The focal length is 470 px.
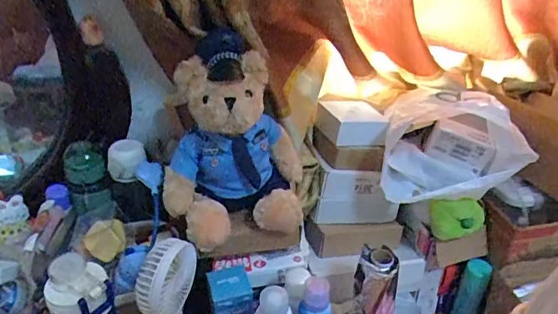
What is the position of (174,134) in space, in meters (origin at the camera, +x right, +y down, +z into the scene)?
(-0.187, -0.041, 0.833)

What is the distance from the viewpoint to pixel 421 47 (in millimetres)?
729

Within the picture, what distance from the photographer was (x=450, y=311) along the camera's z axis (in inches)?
35.54

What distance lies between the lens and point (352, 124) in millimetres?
807

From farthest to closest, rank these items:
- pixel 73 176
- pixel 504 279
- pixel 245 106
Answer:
pixel 504 279
pixel 73 176
pixel 245 106

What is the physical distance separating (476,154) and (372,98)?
226mm

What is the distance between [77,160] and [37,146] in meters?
0.376

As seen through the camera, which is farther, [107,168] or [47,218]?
[107,168]

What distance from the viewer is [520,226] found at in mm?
787

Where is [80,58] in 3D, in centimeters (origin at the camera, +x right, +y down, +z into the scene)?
(-32.1, -15.9, 75.6)

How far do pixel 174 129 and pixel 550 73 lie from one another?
0.792 m

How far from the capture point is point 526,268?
0.810m

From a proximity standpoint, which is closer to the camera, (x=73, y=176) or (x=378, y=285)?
(x=378, y=285)

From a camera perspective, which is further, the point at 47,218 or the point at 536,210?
the point at 536,210

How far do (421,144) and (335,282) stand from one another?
28.3 centimetres

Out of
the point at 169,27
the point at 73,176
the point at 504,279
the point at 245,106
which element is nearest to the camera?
the point at 245,106

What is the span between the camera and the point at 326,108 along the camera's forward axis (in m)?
0.819

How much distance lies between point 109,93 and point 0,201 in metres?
0.256

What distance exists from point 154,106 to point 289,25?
268mm

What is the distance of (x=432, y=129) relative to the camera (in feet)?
2.633

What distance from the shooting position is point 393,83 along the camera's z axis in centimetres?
89.2

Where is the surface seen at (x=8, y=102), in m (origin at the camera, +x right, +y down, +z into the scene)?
(-0.664, -0.134, 1.146)

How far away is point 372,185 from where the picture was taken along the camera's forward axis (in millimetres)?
821
